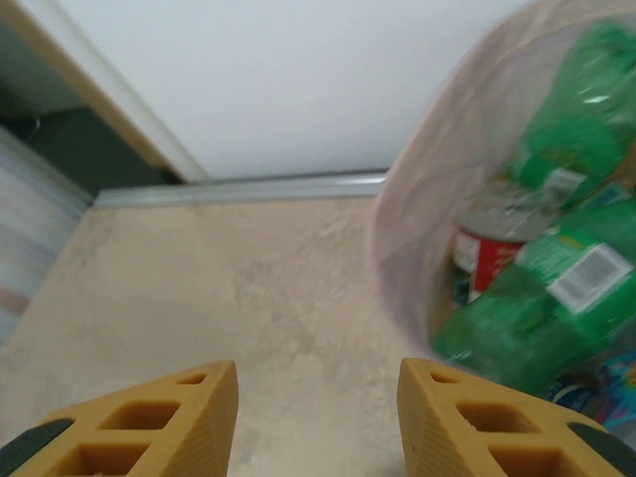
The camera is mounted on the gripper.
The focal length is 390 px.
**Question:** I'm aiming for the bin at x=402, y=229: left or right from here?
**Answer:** right

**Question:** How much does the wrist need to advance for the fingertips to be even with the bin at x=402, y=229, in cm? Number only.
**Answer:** 12.2

